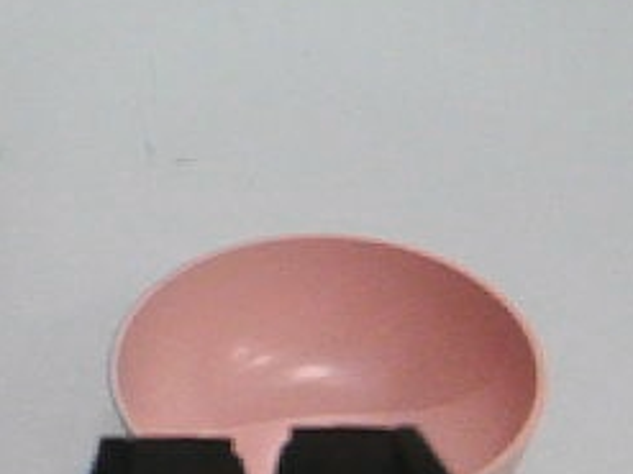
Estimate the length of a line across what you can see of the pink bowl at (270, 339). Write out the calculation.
Physical size: about 13.1 cm
Edge pixels: (113, 373), (541, 368)
Size in pixels = sqrt((541 - 113)^2 + (373 - 368)^2) = 428 px
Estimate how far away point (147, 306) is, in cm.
41.8
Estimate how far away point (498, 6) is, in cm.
76.3
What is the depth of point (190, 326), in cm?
43.4
